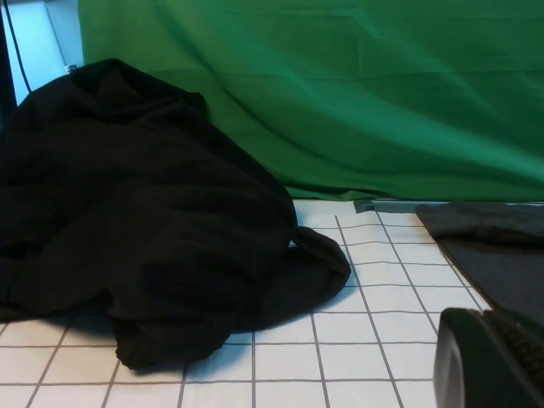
The camera sees the surface at 186,161 at a depth of 0.45 m.
The real-world distance between the surface at 407,110 and the tablecloth at 351,356 is approximately 0.34 m.
As for the tablecloth at 351,356 and the surface at 407,110, the farther away is the surface at 407,110.
The surface at 71,340 has a depth from the camera of 0.40 m.
Seen from the camera, the surface at 282,368 lies at a depth of 0.38 m.
The distance between the lens and the surface at 329,98 is 0.61 m.
Straight-line distance, the surface at 385,102 to the surface at 282,368: 0.36 m.
